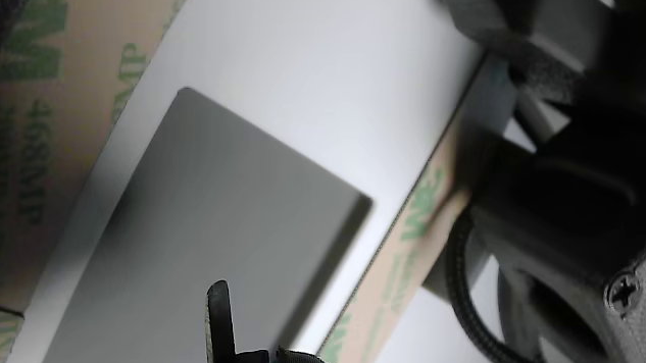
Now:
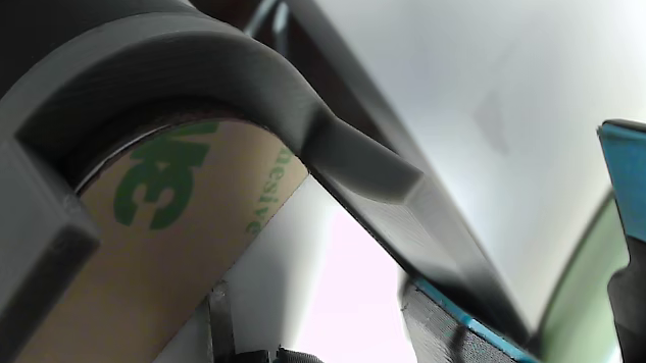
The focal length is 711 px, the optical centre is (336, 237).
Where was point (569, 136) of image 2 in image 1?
out of view
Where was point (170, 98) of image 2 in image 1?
out of view
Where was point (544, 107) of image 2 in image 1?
out of view
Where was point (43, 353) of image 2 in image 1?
out of view
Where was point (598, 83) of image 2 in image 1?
out of view
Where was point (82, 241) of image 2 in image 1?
out of view
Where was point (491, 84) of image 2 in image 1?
out of view
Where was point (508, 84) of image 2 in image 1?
out of view
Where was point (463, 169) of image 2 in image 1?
out of view
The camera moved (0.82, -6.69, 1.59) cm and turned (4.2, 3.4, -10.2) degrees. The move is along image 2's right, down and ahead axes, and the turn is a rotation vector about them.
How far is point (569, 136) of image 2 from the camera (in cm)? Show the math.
Same point in image 1: out of view, so can't triangulate
Depth by eye: about 40.4 cm
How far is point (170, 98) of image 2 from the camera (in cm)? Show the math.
Same point in image 1: out of view, so can't triangulate
Depth by eye: about 9.3 cm
